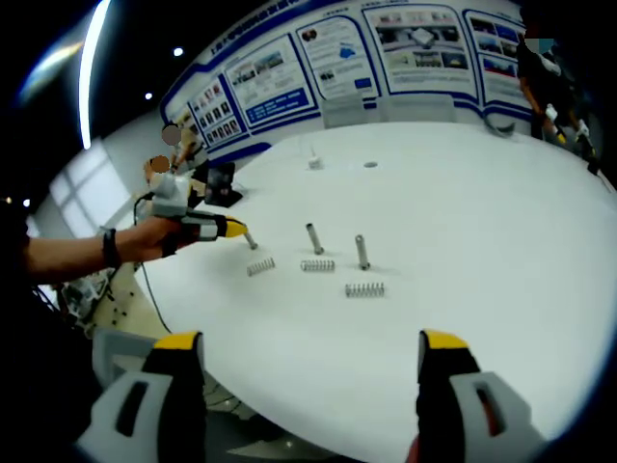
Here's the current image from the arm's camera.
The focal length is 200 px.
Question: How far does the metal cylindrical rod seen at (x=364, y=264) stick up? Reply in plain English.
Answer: It's 56 millimetres tall.

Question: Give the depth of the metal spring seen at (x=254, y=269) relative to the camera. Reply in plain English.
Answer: Roughly 354 millimetres.

